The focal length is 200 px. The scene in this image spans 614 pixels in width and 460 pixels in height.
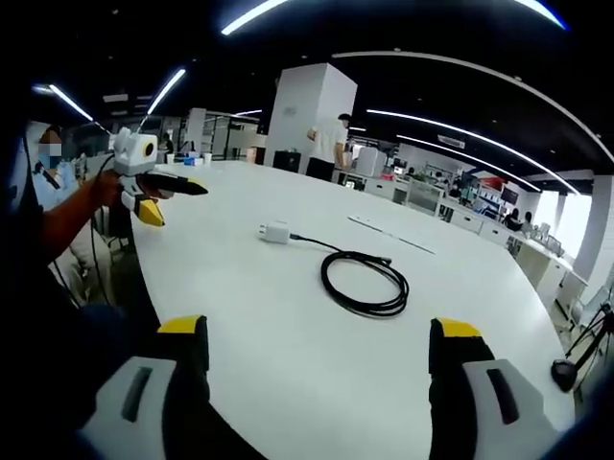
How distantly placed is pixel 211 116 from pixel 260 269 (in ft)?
24.73

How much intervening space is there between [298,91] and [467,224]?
3.20m

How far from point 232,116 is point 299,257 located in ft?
23.99

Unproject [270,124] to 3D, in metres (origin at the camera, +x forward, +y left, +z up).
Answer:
(3.299, 0.871, 2.023)

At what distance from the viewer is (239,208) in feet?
1.84

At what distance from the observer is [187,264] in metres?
0.27

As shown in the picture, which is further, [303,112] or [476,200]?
[476,200]

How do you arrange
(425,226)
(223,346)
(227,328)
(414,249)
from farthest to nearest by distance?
(425,226) > (414,249) > (227,328) > (223,346)

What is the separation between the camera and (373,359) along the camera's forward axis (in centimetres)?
18.4

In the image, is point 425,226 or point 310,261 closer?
point 310,261

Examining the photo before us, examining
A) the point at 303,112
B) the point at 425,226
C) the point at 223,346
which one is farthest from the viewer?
the point at 303,112

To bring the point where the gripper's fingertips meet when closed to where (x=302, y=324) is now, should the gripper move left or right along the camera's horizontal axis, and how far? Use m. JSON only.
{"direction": "left", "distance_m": 0.028}

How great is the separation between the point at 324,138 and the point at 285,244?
2490 mm

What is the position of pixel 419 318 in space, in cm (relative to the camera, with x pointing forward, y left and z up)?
(25.4, -15.2, -12.7)

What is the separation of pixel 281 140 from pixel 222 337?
347.5 centimetres

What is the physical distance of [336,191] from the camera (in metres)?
1.09

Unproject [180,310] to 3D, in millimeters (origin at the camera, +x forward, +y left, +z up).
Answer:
(189, 163, -93)

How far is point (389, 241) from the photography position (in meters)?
0.53

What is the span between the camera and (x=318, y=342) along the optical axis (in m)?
0.20

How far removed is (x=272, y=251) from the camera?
37.1 centimetres

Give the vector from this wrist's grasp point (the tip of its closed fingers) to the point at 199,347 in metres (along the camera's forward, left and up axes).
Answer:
(-0.058, 0.065, 0.003)

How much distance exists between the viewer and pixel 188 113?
488.2 centimetres

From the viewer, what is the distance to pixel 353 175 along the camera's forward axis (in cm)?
265.5

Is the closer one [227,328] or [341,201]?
[227,328]

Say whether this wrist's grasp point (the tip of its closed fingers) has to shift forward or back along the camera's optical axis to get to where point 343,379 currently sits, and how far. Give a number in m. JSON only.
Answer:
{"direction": "forward", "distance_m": 0.032}

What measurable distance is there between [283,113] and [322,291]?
11.646 ft

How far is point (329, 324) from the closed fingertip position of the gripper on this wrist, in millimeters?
116
